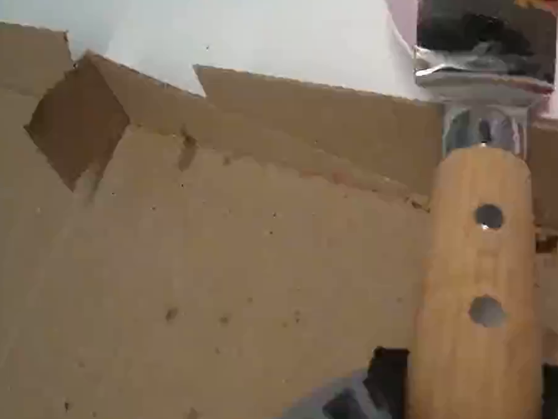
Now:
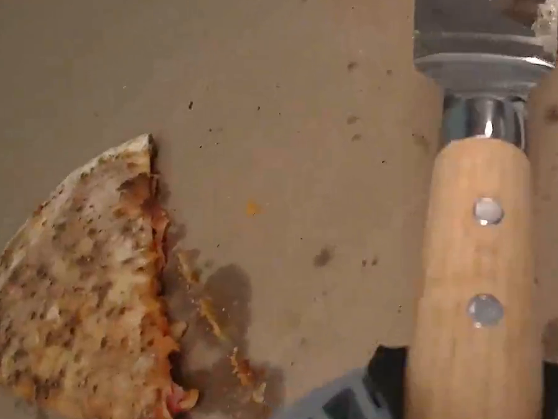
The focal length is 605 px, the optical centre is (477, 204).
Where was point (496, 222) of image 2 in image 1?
moved
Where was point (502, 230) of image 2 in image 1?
moved
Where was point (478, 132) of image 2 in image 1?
moved
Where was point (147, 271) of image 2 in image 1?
out of view
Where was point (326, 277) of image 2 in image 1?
out of view
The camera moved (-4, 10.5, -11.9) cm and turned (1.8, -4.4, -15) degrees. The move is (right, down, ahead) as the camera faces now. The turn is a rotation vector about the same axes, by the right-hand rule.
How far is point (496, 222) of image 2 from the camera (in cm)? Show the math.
Match in image 1: it moved, so can't triangulate
Depth by eye ≈ 13.8 cm
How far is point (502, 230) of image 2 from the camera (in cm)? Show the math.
Match in image 1: it moved, so can't triangulate
Depth by eye ≈ 13.8 cm
